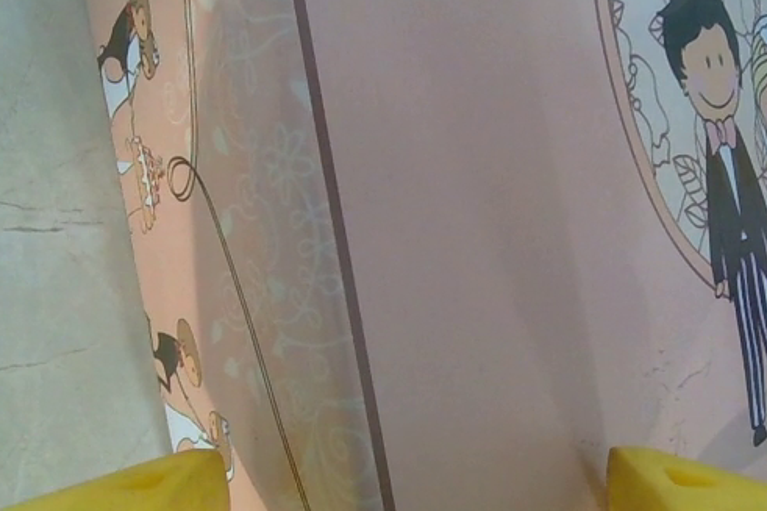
The lateral move that lines the hand up with the tin located at 478,217 is 0.009 m to the right.
Counting only the direction the gripper points, the tin located at 478,217 is ahead of the jaw tips by 0.008 m.
